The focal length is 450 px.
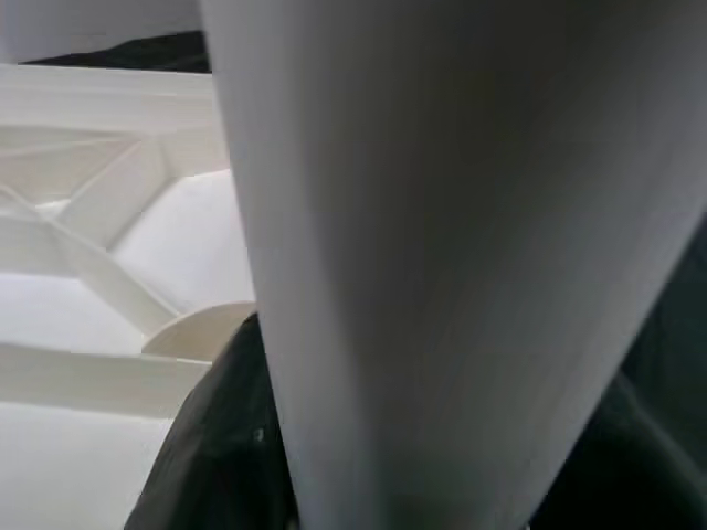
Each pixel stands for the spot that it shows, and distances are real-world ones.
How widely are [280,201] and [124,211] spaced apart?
0.226 metres

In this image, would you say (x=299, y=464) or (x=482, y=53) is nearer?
(x=482, y=53)

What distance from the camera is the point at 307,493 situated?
2.43 inches

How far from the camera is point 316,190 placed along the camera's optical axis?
50mm

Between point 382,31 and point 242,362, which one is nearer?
point 382,31

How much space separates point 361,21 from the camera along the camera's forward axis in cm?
4.0

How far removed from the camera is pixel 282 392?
0.196 feet

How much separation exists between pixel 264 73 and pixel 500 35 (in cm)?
2.3

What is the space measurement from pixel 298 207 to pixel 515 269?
2.5 cm

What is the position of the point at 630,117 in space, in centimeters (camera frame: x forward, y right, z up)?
(4.4, 2.7, 1.4)

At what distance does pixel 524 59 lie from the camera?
4.0 centimetres

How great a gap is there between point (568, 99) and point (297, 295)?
0.037 metres

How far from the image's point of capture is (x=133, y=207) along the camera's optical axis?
9.84 inches

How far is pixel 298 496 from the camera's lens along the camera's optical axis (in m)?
0.063

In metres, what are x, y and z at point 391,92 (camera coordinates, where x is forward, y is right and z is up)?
(0.043, 0.004, 0.016)

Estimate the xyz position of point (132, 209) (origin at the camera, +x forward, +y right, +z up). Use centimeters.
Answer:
(24.8, -12.4, 2.8)

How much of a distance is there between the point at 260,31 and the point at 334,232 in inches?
0.86

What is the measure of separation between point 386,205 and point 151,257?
0.632 feet

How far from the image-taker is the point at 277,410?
6.1 cm

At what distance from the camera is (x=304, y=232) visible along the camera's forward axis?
0.172 ft
